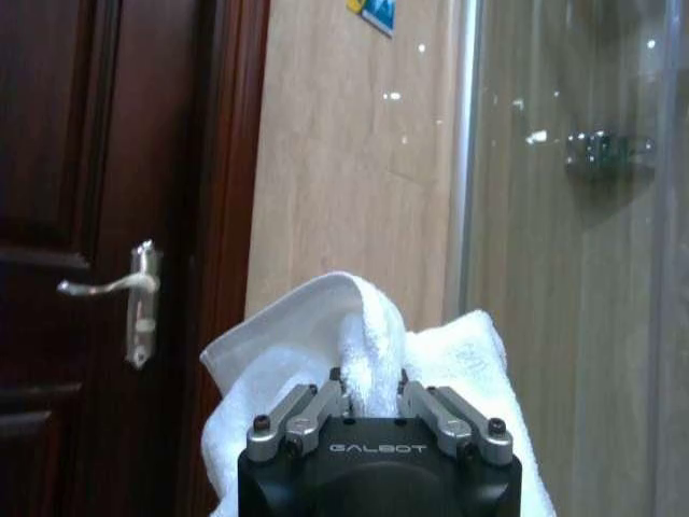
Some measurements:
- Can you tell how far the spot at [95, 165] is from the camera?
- approx. 20.2 inches
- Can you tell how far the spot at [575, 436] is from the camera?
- approx. 24.5 inches
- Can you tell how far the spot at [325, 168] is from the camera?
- approx. 25.1 inches
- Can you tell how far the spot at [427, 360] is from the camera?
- approx. 7.8 inches
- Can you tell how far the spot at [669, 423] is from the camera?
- approx. 21.3 inches
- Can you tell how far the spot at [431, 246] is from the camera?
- approx. 31.9 inches
